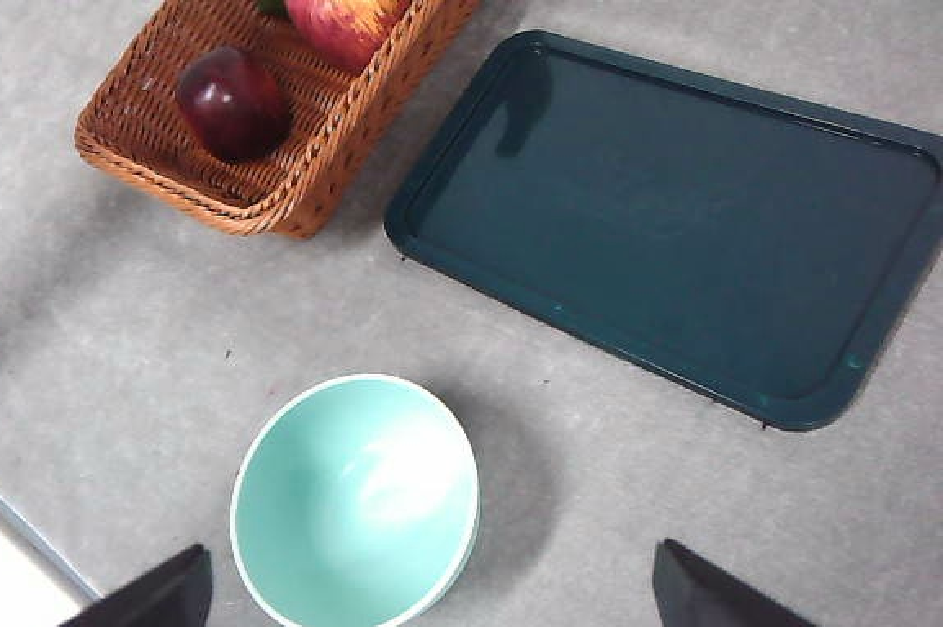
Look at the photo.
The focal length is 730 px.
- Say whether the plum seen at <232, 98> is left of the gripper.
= Yep.
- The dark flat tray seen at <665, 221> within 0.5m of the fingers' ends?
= Yep.
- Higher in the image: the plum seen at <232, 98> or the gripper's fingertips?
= The plum seen at <232, 98>.
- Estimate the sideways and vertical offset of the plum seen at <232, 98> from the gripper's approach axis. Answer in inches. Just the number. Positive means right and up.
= [-4.8, 2.9]
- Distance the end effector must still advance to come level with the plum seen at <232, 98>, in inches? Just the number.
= 14.8
